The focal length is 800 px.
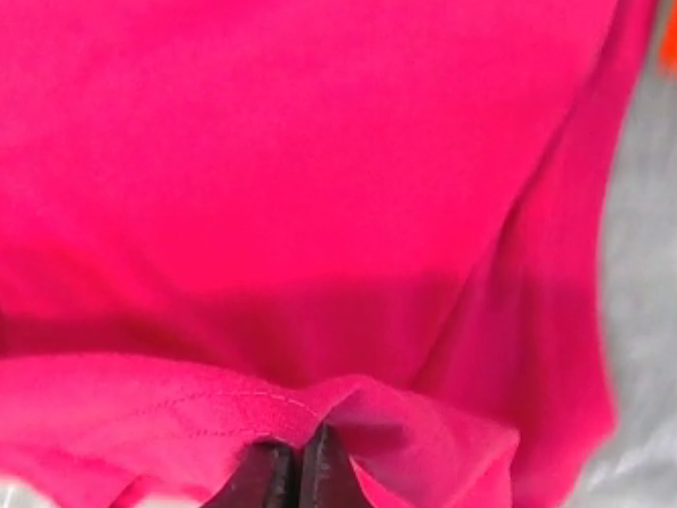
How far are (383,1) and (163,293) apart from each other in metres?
0.121

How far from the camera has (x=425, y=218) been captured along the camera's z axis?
278 millimetres

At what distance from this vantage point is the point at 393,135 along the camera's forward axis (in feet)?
0.899

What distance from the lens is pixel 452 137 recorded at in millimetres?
274

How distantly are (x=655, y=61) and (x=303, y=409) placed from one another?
0.657 ft

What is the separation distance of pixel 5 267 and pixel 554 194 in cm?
19.1

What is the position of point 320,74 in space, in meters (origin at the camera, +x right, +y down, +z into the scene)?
(-0.006, -0.058, 0.270)

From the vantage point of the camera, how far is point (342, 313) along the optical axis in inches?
11.06

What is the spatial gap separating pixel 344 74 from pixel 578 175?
0.087 meters

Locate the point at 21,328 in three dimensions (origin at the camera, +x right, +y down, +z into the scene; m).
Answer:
(-0.112, 0.026, 0.278)

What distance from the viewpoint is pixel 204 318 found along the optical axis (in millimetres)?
279

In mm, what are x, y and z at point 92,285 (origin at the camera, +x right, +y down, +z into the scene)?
(-86, 11, 277)

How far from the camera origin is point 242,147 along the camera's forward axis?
10.77 inches

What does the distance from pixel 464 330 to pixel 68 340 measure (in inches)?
5.50

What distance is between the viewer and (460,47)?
26.8 centimetres

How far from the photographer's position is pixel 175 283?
0.278 meters

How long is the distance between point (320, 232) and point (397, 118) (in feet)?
0.151

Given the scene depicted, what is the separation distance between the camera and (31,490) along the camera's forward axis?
30.0 centimetres
